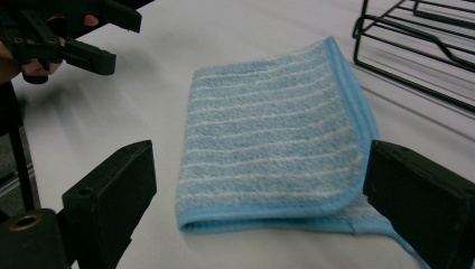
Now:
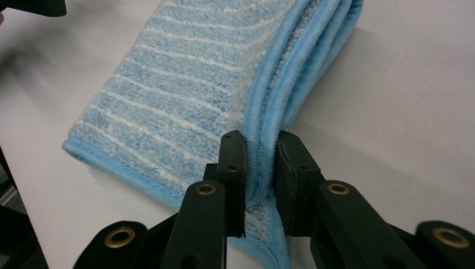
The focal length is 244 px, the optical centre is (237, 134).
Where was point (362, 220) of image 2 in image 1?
on the gripper
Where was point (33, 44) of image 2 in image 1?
[77, 84]
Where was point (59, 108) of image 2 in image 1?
[90, 149]
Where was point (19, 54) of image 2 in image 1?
[64, 91]
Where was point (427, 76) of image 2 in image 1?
hidden
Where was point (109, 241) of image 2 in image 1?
on the gripper
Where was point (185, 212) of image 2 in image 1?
on the gripper
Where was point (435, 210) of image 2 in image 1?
out of view
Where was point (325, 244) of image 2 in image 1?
on the gripper
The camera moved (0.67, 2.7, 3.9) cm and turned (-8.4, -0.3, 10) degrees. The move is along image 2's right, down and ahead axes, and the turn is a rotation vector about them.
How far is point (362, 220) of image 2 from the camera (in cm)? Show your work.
In image 1: it moves with the camera, so can't triangulate
Depth ≈ 5.6 cm
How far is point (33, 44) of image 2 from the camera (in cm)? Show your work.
In image 1: (77, 84)
Lens distortion: small
Corrected for the turn = (77, 84) rotated by (8.4, 0.3, -10) degrees = (64, 76)
Parallax in y = 76 - 44 = 32 px
Pixels from centre = 76 - 134 = -58 px
Depth = (focal length × move down - pixels from centre × move ahead) / parallax = (244 × 2.7 - (-58) × 3.9) / 32 = (658.8 - (-226.2)) / 32 = 885 / 32 = 27.7 cm
